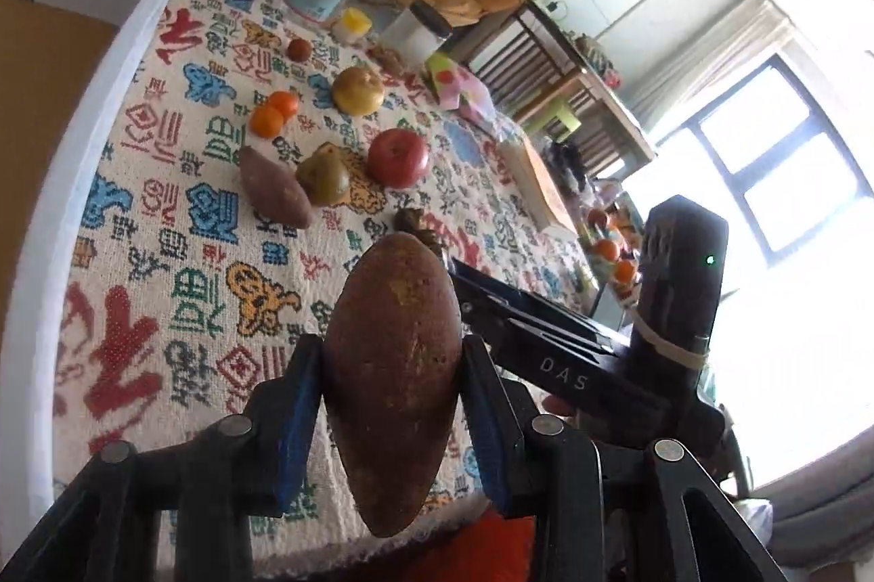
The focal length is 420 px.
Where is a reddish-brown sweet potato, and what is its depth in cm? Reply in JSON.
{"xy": [394, 386], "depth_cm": 10.6}
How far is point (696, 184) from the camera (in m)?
2.807
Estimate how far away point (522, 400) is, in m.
0.090
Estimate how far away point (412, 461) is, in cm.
10.2
